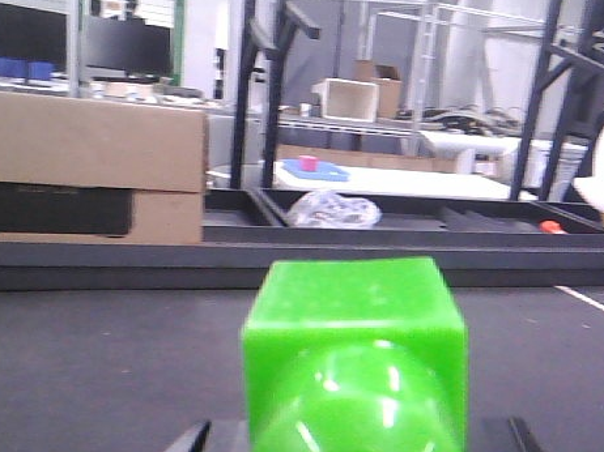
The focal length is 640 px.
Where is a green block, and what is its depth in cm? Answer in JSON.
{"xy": [354, 345], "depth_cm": 9.9}
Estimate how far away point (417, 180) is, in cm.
259.8
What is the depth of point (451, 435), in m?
0.093
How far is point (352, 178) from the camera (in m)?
2.423
